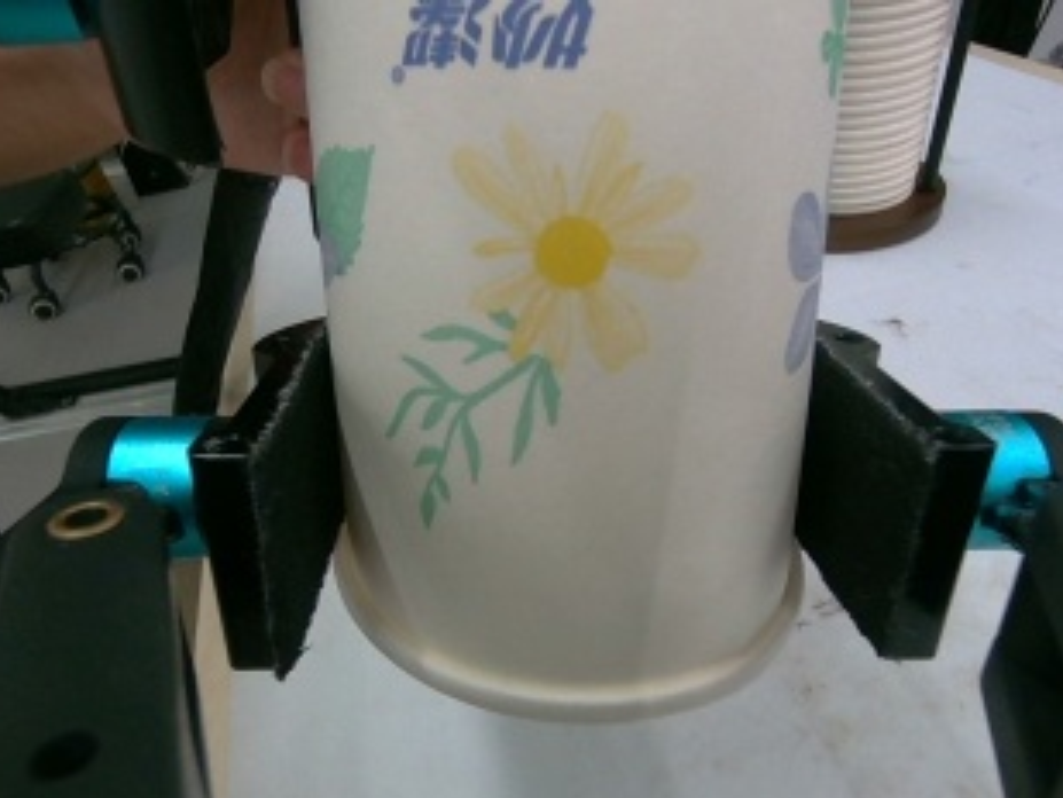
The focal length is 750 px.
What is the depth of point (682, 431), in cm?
8.1
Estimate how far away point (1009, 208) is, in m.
0.35
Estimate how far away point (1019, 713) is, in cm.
7.1
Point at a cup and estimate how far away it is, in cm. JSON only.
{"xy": [569, 376], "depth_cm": 7.8}
